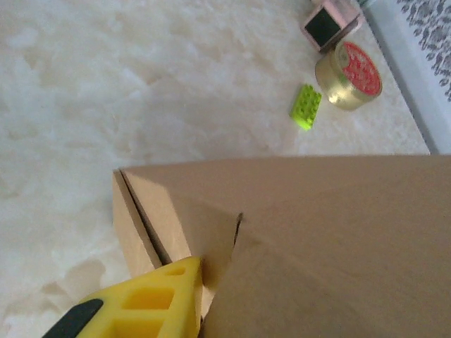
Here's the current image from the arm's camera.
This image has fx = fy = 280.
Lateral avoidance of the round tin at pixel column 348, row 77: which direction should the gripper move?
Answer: left
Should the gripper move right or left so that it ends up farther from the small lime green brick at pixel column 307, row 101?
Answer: left
